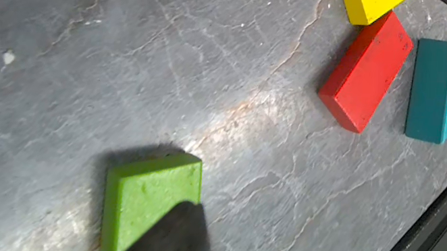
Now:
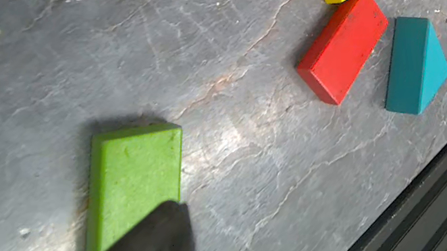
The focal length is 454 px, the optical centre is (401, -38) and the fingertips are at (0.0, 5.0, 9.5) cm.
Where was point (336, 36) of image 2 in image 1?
[361, 60]
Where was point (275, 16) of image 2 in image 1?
[299, 38]
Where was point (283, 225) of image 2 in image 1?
out of view
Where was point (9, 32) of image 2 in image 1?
[24, 57]
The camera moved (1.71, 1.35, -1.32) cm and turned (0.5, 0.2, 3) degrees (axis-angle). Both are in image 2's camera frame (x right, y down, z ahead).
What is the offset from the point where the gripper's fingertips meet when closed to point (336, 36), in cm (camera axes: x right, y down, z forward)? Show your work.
Same point in image 1: (361, 60)
Lens distortion: small
With the camera's turn undone = (361, 60) rotated by (-0.5, -0.2, -3) degrees = (365, 66)
Shift in y = 66 - 36 = 30 px
Pixels from centre = 66 - (-38) = 104 px
Depth = (focal length * move down - pixels from centre * move ahead) / shift = (454 * 1.35 - 104 * (-1.32)) / 30 = (612.9 - (-137.28)) / 30 = 750.18 / 30 = 25.0 cm
Right of the camera ~ -3.6 cm
Down from the camera ~ 3.8 cm
Offset = (right, down, depth) - fingertips = (-3.6, 3.8, 25.0) - (0.0, 5.0, 9.5) = (-3.6, -1.2, 15.5) cm
Would closing now pinch that exact spot? no
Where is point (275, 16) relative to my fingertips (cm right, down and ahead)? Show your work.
Same point in image 1: (299, 38)
Lens distortion: small
With the camera's turn undone = (299, 38) rotated by (-0.5, -0.2, -3) degrees = (301, 47)
Shift in y = 47 - 16 = 31 px
Pixels from centre = 47 - (-38) = 85 px
Depth = (focal length * move down - pixels from centre * move ahead) / shift = (454 * 1.35 - 85 * (-1.32)) / 31 = (612.9 - (-112.2)) / 31 = 725.1 / 31 = 23.4 cm
Right of the camera ~ -6.5 cm
Down from the camera ~ 2.6 cm
Offset = (right, down, depth) - fingertips = (-6.5, 2.6, 23.4) - (0.0, 5.0, 9.5) = (-6.5, -2.4, 13.9) cm
Would closing now pinch that exact spot? no
